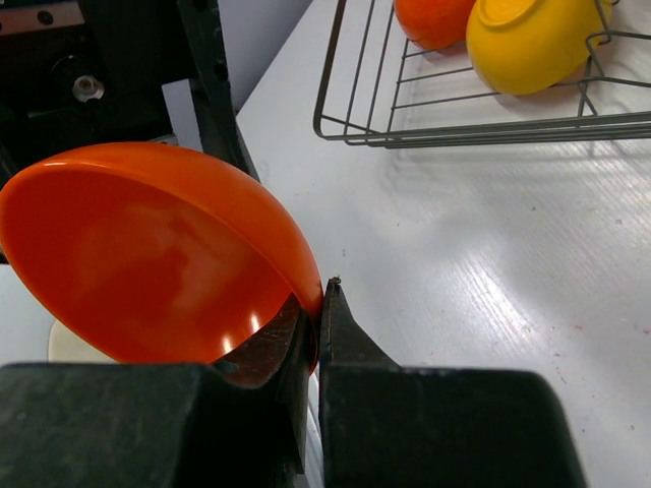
How far does the camera sit from the surface at (17, 77)? Use cm. Just the number.
18.5

What's the camera's distance to the surface at (410, 214)? Use cm. Just the number.
43.7

What's the camera's distance to the surface at (269, 136)? Use cm. Just the number.
65.6

Looking at this photo, what's the depth of the surface at (300, 85)? Use cm. Just the number.
61.7

The surface at (513, 363) or the surface at (10, 176), which one's closer?
surface at (10, 176)

What's the camera's distance to the surface at (463, 257)? Use cm. Just the number.
38.6

In the actual world, the surface at (463, 257) is how far from the surface at (17, 77)? Use cm. Just the number.
35.1

Length of the straight line joining the surface at (300, 85) and the surface at (10, 176)? Use cm. Just the number.
50.2

